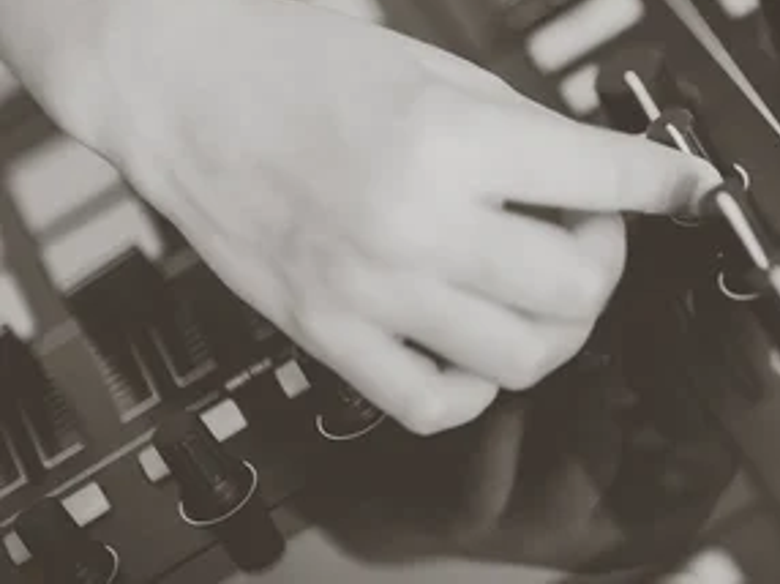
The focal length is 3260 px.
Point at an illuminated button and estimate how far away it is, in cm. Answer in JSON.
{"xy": [99, 244], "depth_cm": 55.6}
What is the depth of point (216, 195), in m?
0.501
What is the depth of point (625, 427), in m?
0.490
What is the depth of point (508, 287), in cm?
47.9
